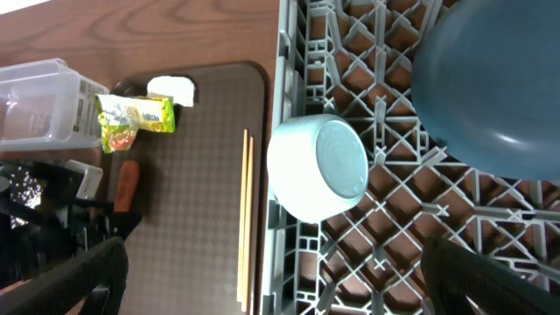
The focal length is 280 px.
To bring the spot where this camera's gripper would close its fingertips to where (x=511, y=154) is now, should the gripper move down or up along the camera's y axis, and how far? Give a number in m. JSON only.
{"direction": "up", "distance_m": 0.036}

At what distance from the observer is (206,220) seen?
422 millimetres

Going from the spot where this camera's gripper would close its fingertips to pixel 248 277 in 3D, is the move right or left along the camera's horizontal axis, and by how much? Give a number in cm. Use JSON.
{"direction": "left", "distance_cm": 3.9}

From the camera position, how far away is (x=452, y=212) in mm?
323

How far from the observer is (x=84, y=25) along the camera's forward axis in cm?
57.6

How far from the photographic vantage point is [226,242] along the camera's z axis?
407 mm

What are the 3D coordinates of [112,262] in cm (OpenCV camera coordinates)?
(-4.9, 3.2, 8.4)

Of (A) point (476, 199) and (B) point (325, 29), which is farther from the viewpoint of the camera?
(B) point (325, 29)

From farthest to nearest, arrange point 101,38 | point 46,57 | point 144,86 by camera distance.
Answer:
point 46,57, point 101,38, point 144,86

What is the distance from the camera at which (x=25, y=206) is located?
304 mm

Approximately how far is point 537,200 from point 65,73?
25.38 inches

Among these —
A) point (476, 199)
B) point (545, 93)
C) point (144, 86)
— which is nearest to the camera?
point (545, 93)

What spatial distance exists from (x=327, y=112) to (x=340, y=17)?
13.9 cm

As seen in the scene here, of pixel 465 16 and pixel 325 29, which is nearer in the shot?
pixel 465 16

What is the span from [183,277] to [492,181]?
423 millimetres

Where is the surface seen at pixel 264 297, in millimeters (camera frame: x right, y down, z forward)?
(-13, 143, 284)

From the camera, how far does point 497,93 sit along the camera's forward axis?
24.3cm

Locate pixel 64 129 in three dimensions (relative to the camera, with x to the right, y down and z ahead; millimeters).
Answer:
(-330, -41, 435)

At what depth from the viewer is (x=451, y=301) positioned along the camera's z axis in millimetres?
81

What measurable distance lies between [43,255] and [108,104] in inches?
9.04

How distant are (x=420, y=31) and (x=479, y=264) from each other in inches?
13.99

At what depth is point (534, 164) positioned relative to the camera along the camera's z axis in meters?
0.24

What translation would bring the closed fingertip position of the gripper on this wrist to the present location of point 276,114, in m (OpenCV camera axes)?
(0.000, -0.080, 0.213)

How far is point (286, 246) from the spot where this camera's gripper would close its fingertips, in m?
0.25

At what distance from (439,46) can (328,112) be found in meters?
0.15

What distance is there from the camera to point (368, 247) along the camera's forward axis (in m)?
0.35

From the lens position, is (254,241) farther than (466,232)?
Yes
